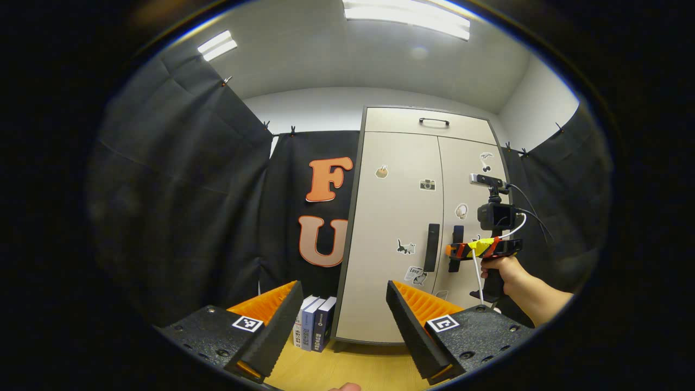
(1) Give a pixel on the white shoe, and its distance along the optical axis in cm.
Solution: This photo doesn't show any white shoe.
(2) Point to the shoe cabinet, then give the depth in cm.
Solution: (x=402, y=162), 50.9 cm
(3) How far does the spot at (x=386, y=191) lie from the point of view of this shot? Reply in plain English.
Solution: Looks like 48.9 cm.
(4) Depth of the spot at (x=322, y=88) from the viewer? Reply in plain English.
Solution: Roughly 191.1 cm from the viewpoint.
